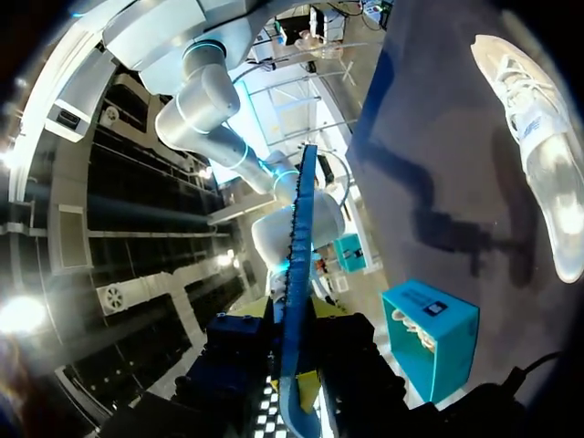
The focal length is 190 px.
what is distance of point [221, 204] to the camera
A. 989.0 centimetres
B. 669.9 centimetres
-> B
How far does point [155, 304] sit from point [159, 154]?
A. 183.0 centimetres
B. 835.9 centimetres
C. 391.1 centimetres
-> C
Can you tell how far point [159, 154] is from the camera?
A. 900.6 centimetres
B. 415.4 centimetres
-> B
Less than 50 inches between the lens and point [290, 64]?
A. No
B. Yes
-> A
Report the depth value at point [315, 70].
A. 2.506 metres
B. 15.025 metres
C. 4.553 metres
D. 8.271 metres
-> A
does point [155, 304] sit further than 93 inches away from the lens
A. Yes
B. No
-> A
